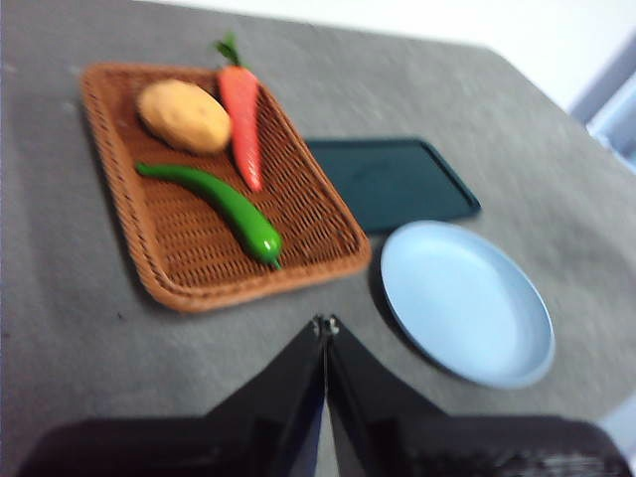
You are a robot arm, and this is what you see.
Relative to the potato, the gripper is on the right.
As seen in the photo, from the gripper the carrot is off to the left.
camera-frame move from the potato at pixel (184,116) to the pepper at pixel (241,215): 59mm to the right, 95mm down and 25mm back
